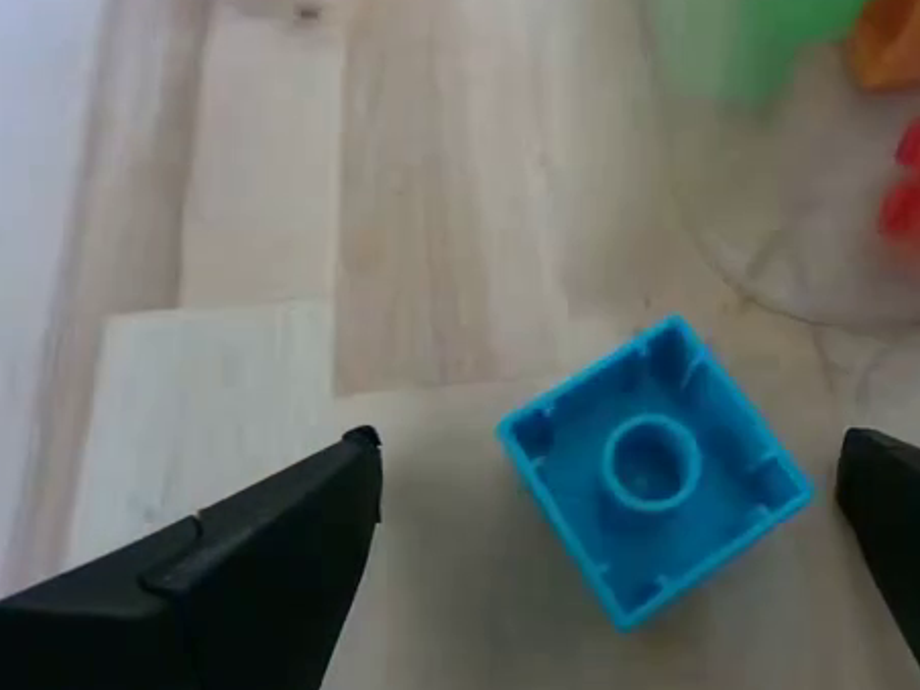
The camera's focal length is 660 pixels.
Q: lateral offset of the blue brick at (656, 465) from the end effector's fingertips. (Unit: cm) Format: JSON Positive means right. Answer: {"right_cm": 0.5}
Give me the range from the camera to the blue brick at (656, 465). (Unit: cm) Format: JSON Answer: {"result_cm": 9.7}
